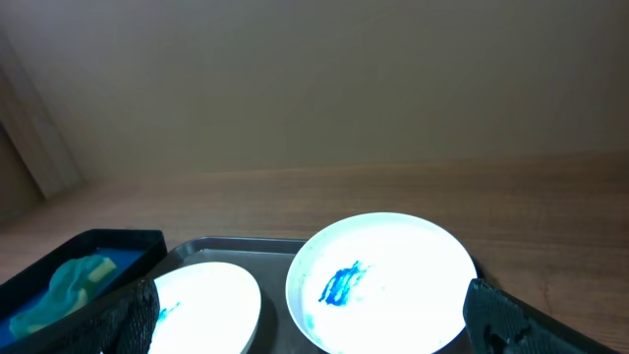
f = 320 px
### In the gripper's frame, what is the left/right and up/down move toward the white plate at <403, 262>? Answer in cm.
10.0 right, then 16.1 down

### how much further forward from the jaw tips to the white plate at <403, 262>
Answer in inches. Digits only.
8.2

